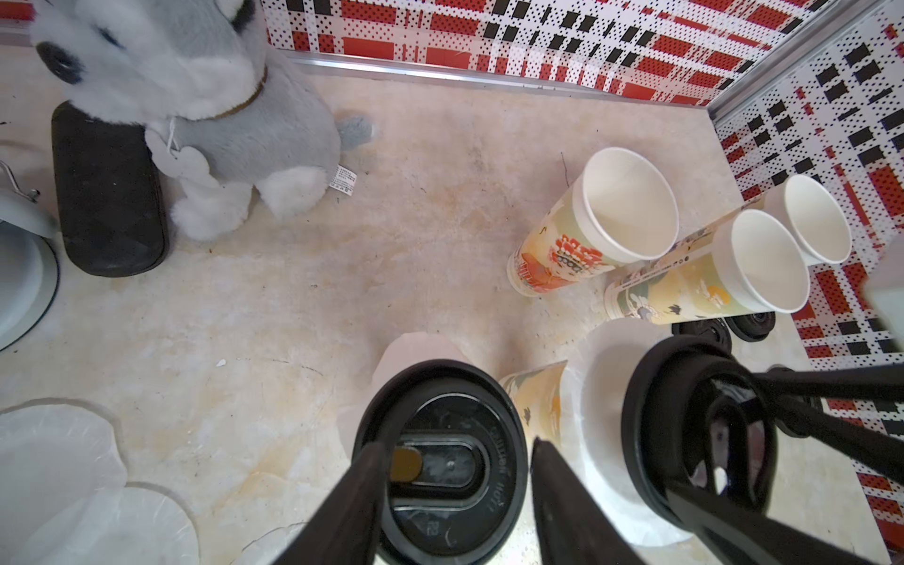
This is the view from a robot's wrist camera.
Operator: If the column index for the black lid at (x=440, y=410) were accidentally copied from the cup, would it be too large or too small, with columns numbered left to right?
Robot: Too large
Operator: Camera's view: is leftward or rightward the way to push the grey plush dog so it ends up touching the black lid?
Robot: Rightward
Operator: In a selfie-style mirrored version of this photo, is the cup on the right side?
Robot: No
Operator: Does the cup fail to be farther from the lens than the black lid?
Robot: No
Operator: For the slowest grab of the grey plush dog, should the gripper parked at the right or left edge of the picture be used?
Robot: Right
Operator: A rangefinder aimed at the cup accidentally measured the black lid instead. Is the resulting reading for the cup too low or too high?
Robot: Too low
